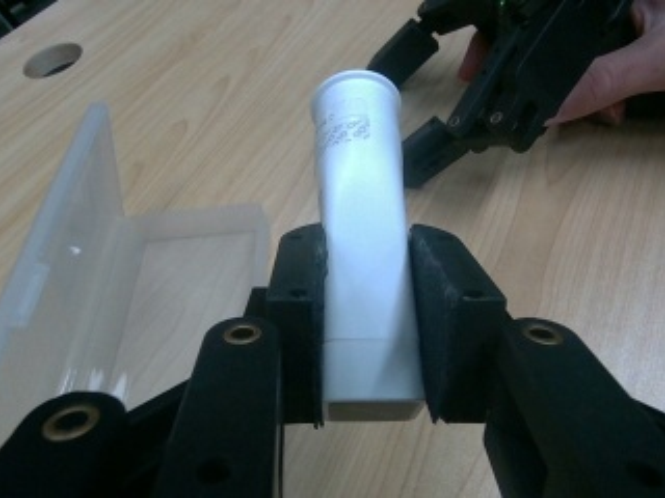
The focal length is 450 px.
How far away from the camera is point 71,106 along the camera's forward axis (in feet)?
1.051

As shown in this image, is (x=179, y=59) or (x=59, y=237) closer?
(x=59, y=237)

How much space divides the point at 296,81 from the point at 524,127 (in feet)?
0.560

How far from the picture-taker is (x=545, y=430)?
5.7cm

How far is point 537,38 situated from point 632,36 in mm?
65

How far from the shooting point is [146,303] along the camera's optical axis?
21.4 cm

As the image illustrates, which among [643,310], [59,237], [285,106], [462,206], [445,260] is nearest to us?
[445,260]

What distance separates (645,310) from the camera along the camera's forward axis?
18.4 centimetres

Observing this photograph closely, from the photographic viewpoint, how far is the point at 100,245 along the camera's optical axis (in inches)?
7.70

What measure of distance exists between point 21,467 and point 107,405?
1.2 centimetres

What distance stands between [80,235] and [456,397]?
0.146 m

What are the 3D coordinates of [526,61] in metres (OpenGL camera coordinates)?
(0.073, 0.071, -0.171)

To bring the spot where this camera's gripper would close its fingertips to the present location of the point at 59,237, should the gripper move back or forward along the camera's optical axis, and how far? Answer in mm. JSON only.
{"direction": "forward", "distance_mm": 25}

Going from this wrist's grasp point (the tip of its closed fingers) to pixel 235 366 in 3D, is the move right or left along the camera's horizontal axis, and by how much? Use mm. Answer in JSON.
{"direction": "left", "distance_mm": 22}

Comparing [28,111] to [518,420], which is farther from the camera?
[28,111]

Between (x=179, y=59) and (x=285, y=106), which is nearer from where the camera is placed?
(x=285, y=106)

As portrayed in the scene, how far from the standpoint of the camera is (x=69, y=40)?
378 millimetres

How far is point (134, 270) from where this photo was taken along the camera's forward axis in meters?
0.226

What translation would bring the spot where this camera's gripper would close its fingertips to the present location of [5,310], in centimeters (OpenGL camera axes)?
(-9.4, -0.9, -0.3)

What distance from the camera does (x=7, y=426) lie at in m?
0.119

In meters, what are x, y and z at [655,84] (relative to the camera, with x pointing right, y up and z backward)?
(0.137, 0.070, -0.192)

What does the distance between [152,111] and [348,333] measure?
27.2 centimetres

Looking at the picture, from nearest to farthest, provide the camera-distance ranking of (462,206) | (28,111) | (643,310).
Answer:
(643,310) → (462,206) → (28,111)

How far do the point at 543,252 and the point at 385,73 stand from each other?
14.1cm

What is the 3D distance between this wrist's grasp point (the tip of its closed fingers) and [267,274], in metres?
0.108

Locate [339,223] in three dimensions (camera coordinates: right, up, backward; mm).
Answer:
(2, 6, -104)

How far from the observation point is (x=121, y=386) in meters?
0.191
